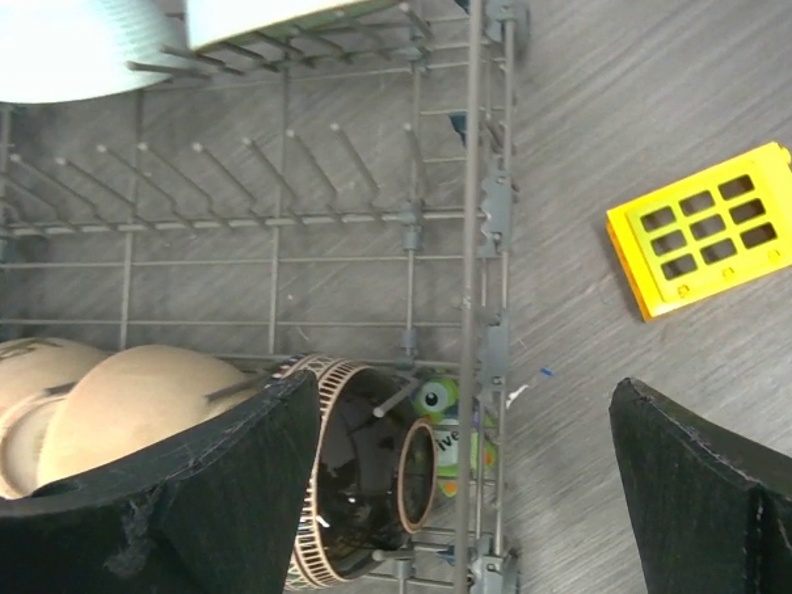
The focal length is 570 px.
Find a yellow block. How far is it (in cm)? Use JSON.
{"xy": [719, 224], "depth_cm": 29.9}
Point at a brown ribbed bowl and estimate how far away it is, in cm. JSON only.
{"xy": [359, 472], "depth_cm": 23.2}
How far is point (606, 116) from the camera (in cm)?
34.9
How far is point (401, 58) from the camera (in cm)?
38.1
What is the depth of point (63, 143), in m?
0.425
